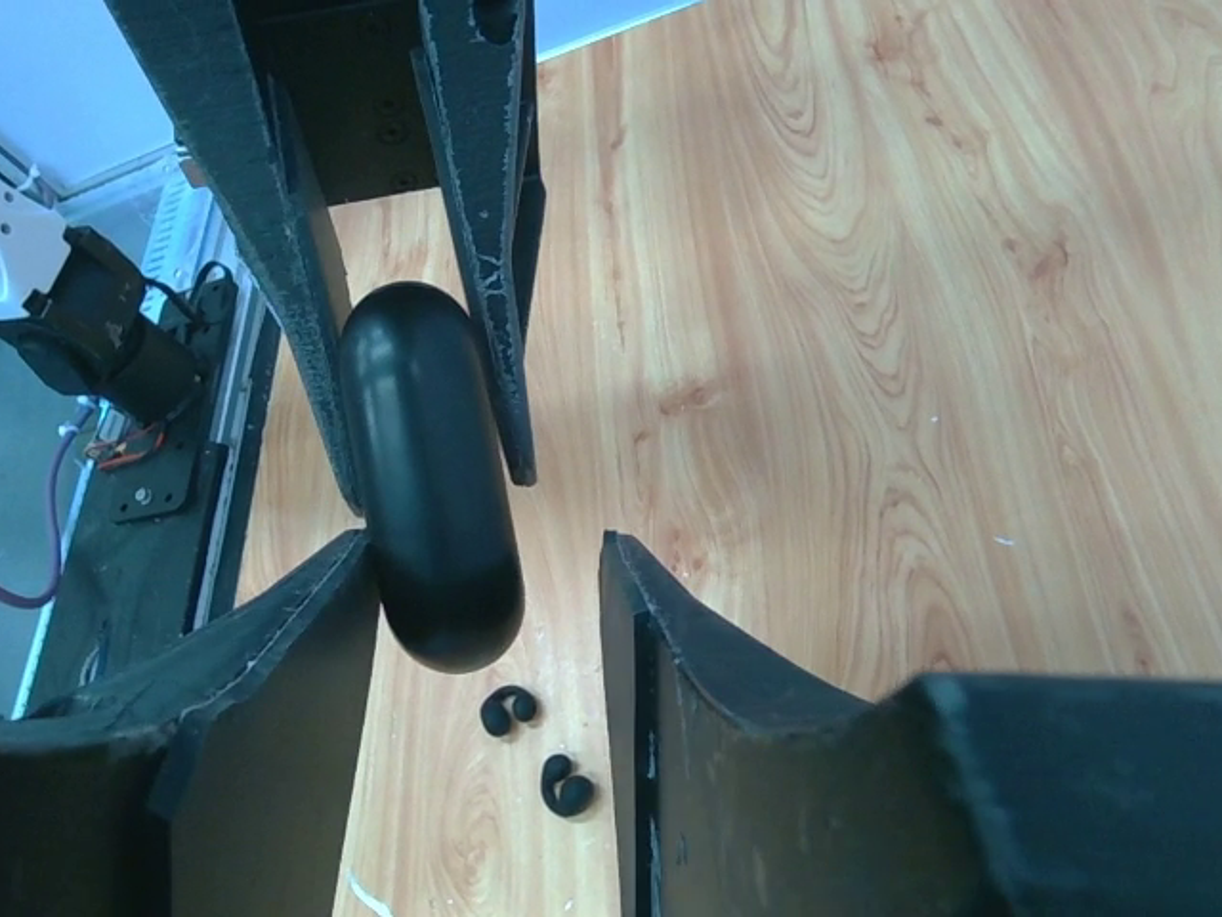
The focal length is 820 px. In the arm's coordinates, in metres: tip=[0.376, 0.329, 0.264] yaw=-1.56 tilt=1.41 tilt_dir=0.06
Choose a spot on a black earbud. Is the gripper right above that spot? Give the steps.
Black earbud: pixel (491, 715)
Where the gripper would land: (482, 552)
Gap right in the image ≈ -0.096 m
Gap up in the image ≈ 0.028 m (measured parallel to the ground, though from here the point appears below the landing spot)
Image right, in the arm's axes = (cos(yaw), sin(yaw)) = (cos(-1.56), sin(-1.56)) = (0.011, -1.000)
Image up, in the arm's axes = (-sin(yaw), cos(yaw)) = (1.000, 0.011)
Move = gap right × image right + gap up × image up = -0.096 × (0.011, -1.000) + 0.028 × (1.000, 0.011) = (0.027, 0.096) m
Goal = tip + move = (0.376, 0.329) + (0.027, 0.096) = (0.403, 0.425) m
Length of the move = √(0.027² + 0.096²) = 0.100 m
Lined up (within 0.02 m)? 0.100 ≥ 0.02, so no
